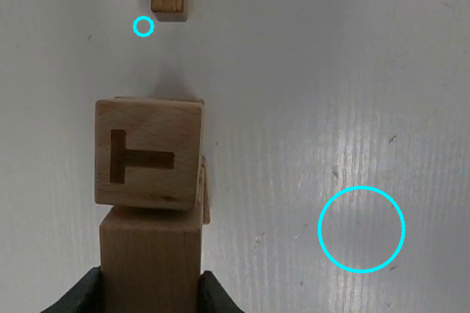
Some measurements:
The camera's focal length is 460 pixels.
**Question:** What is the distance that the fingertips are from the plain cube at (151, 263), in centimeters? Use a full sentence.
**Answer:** The plain cube at (151, 263) lies roughly 1.3 centimetres from the fingertips.

